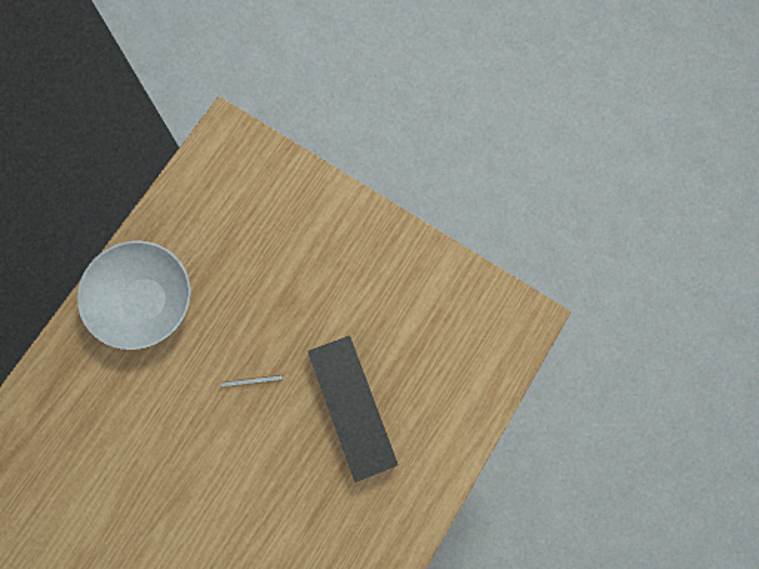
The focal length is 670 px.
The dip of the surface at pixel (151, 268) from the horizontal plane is 38 deg.
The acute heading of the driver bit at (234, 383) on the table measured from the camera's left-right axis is 7 deg.
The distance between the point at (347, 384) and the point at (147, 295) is 31 centimetres.
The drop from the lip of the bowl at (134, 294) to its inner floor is 4 centimetres.
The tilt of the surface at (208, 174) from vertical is 90 deg.
